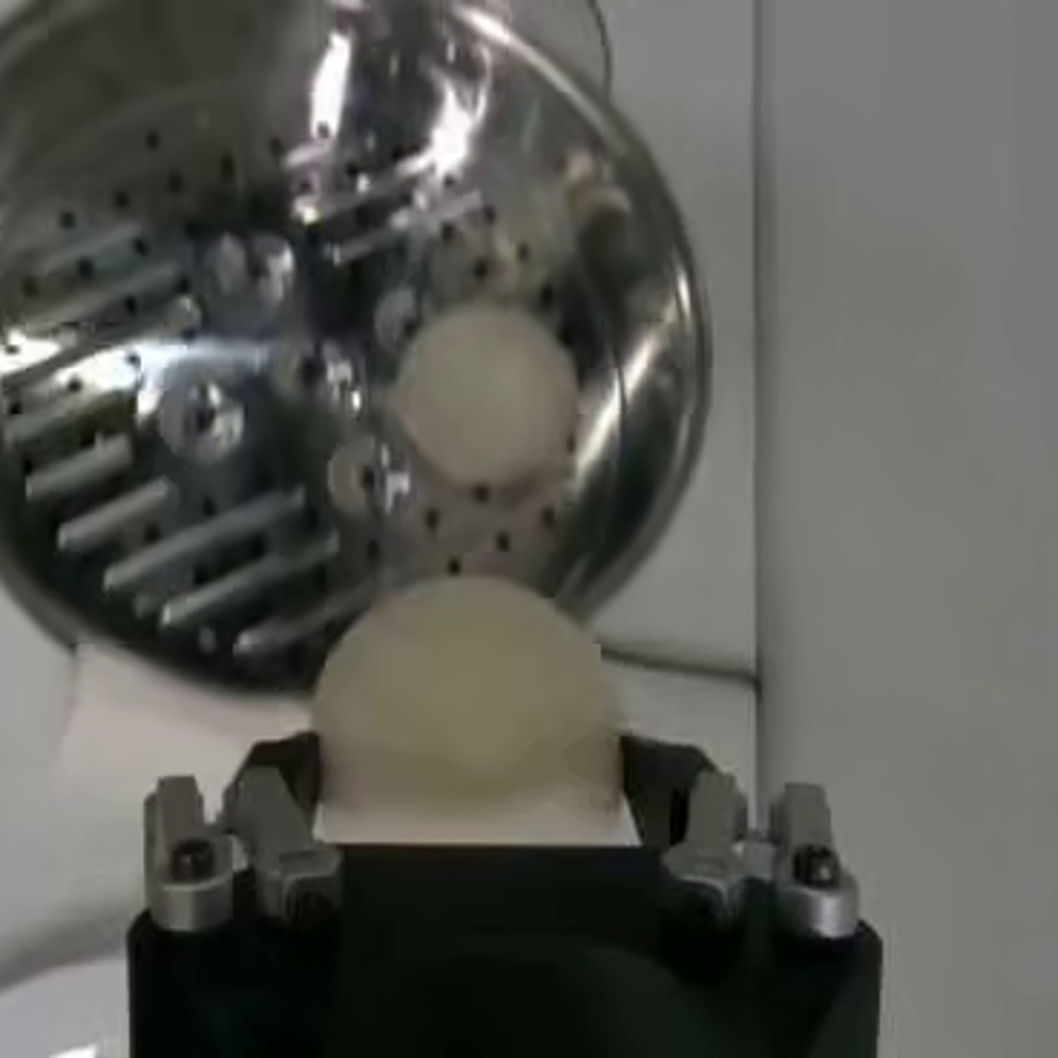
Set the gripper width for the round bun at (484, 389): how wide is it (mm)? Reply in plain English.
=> The span of the round bun at (484, 389) from edge to edge is 70 millimeters.
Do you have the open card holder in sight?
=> No.
